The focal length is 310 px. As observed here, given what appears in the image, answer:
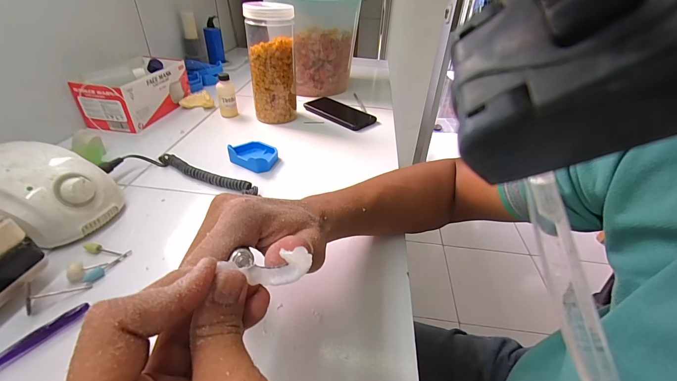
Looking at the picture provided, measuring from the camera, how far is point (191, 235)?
36.6 centimetres

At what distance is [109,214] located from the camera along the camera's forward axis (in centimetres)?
38.0

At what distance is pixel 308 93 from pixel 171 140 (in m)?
0.35

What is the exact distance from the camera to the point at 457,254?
52.50 inches

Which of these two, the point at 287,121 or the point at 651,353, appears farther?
the point at 287,121

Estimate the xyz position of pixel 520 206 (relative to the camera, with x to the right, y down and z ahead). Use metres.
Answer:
(0.191, 0.016, 0.322)

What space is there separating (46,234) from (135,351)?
0.32 meters

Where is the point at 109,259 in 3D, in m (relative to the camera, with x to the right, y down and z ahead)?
(-0.253, 0.076, 0.339)

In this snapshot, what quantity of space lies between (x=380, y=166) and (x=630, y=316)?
446mm

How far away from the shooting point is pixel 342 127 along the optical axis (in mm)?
644

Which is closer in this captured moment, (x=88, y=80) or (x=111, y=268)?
(x=111, y=268)

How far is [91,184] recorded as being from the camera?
0.35 metres

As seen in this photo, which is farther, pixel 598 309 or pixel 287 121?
pixel 287 121

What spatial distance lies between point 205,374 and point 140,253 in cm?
27.5

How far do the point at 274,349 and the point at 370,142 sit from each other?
0.43 metres

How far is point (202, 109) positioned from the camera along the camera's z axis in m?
0.68

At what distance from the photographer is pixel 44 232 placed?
33.0 cm

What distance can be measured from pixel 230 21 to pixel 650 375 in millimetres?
1341

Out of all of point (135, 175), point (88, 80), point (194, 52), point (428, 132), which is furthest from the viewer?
point (428, 132)

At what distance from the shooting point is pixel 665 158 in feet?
0.70

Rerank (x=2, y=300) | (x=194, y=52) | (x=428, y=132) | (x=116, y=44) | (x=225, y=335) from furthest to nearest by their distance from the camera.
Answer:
1. (x=428, y=132)
2. (x=194, y=52)
3. (x=116, y=44)
4. (x=2, y=300)
5. (x=225, y=335)

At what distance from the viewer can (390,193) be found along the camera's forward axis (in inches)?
13.38

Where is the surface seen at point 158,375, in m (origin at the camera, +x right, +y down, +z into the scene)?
(-0.087, 0.090, 0.149)
